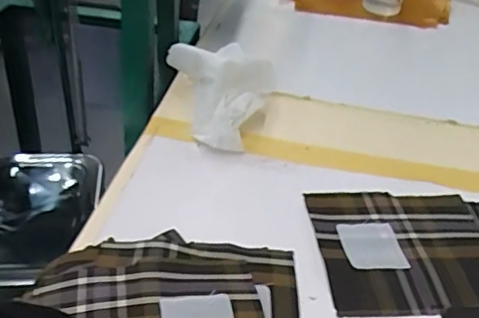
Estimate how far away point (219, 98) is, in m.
0.605
